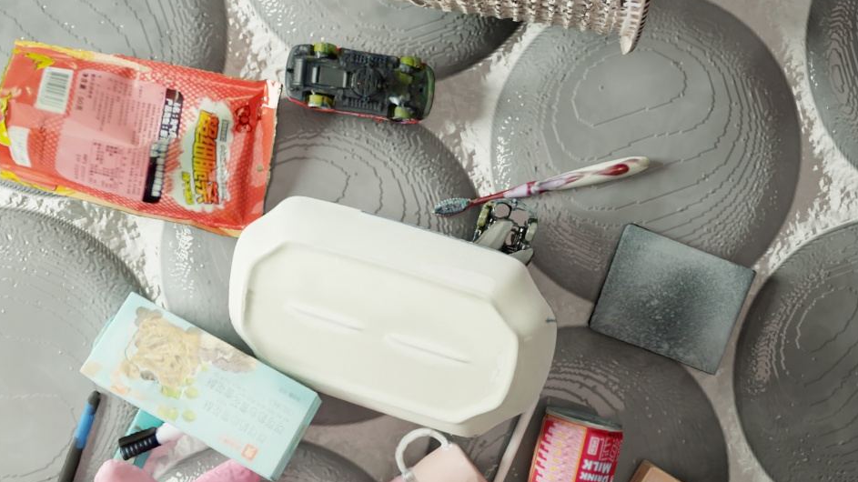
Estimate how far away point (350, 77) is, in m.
0.644
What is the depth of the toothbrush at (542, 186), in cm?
69.4
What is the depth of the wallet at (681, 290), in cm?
70.9
